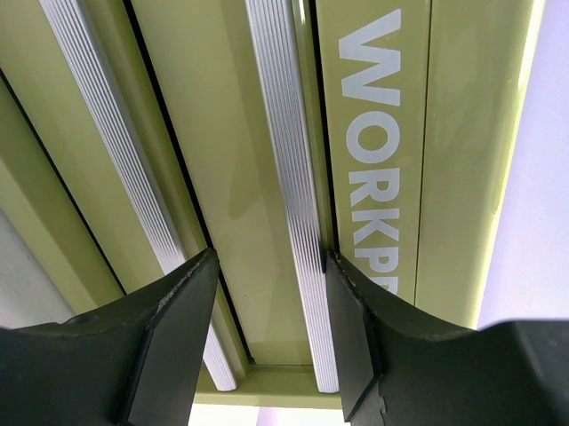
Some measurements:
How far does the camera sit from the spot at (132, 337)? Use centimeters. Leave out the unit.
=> 6.7
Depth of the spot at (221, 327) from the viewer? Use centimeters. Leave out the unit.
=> 18.7
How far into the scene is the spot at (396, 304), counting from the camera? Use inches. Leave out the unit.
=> 3.5
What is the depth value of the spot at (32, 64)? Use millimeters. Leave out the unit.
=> 124
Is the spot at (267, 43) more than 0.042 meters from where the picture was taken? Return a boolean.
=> True
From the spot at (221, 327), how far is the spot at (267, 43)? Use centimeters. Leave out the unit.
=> 14.3
